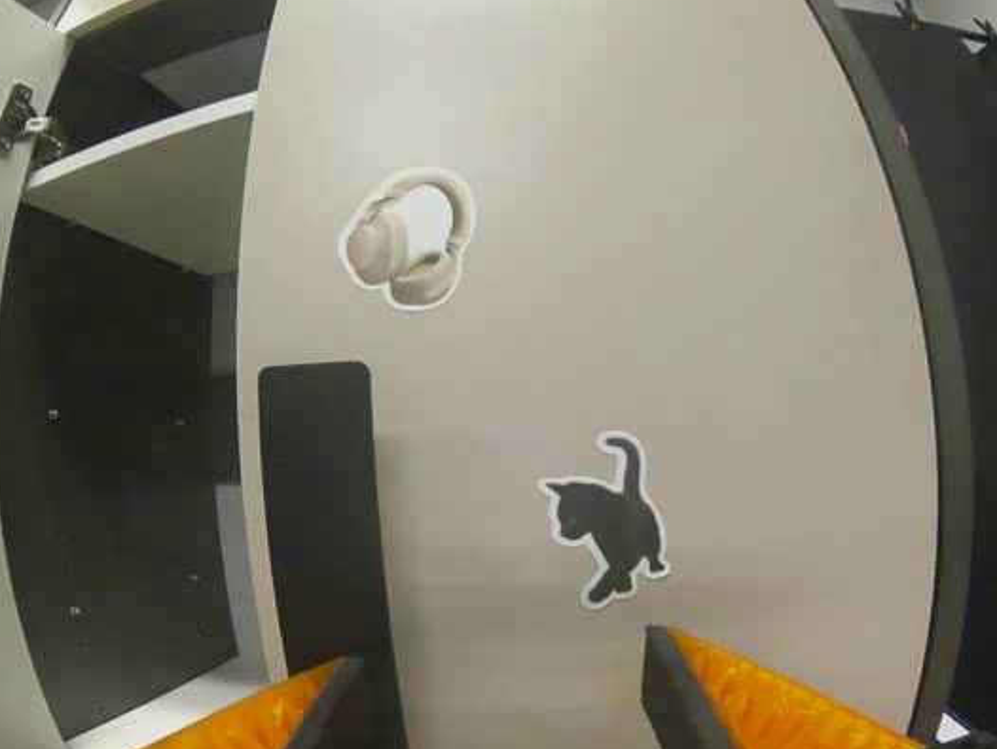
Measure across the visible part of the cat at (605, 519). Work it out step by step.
Actual size ≈ 3.4 cm
Edges: (553, 535), (651, 506)
Apparent size = √((651 - 553)² + (535 - 506)²) = 102 px
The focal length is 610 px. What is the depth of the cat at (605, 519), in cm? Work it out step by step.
Depth = focal length × actual size / apparent size = 610 × 3.4 / 102 = 20.3 cm
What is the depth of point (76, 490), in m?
0.38
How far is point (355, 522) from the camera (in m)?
0.18
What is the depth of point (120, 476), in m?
0.43
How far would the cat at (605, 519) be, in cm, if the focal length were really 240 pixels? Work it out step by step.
Depth = focal length × actual size / apparent size = 240 × 3.4 / 102 = 8.0 cm
